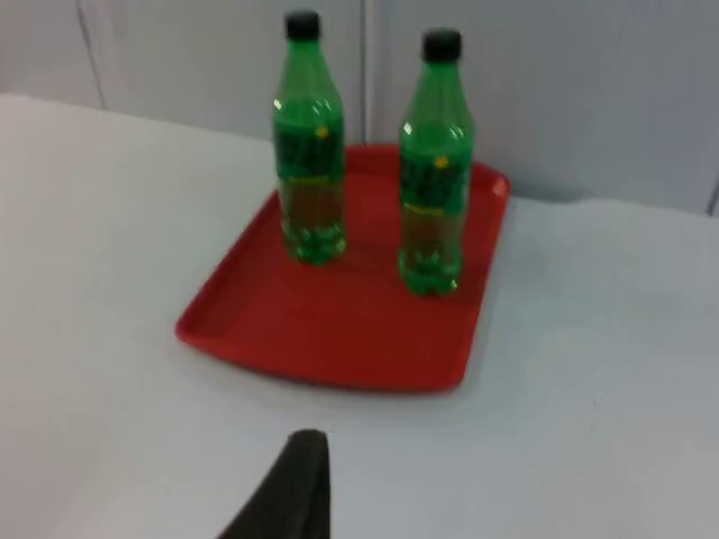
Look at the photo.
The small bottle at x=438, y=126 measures six centimetres across.
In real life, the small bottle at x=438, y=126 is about twenty-three centimetres long.
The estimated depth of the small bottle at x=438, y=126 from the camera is fifty-four centimetres.
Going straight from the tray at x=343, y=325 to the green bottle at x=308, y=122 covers eighteen centimetres.
